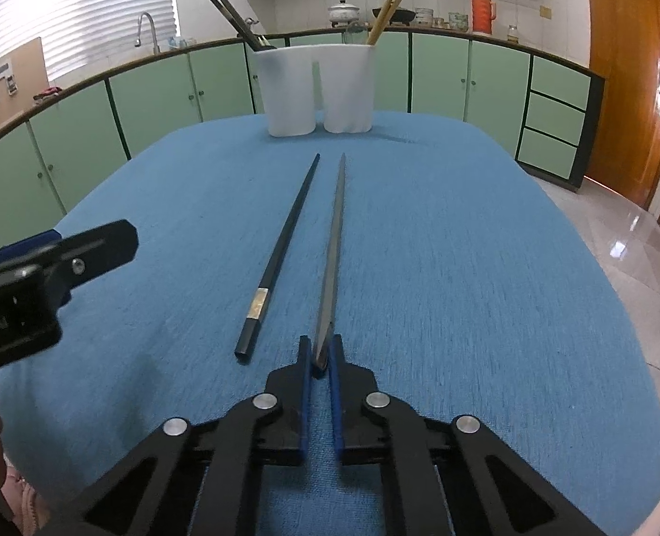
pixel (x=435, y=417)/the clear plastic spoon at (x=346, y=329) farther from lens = no clear plastic spoon visible
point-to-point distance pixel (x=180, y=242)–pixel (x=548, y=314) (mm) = 244
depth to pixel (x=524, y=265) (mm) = 158
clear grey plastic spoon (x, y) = no clear grey plastic spoon in view
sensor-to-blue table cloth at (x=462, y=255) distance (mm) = 168
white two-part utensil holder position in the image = (x=289, y=90)
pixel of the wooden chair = wooden chair not found
